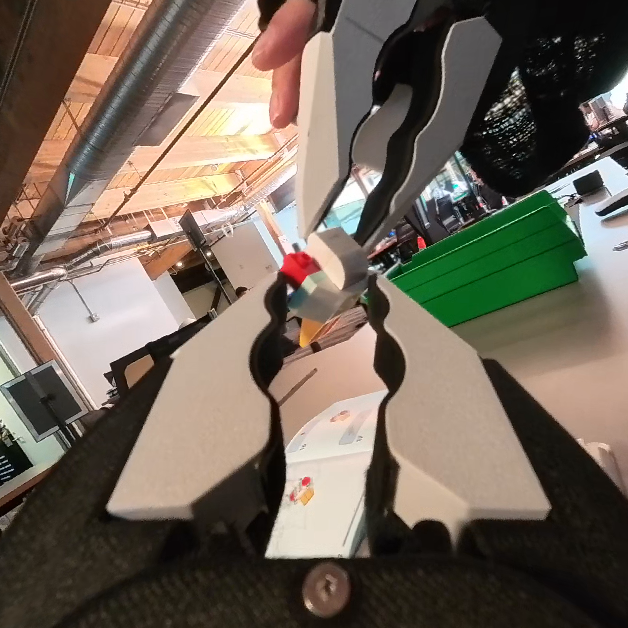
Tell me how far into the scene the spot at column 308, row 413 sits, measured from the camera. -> Close to 556 millimeters.
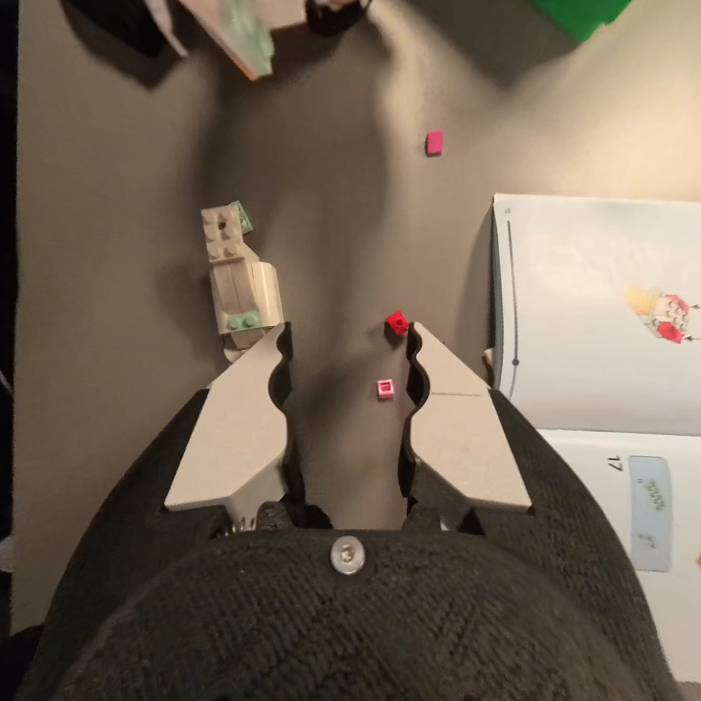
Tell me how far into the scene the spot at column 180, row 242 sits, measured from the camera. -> Close to 161 millimeters.
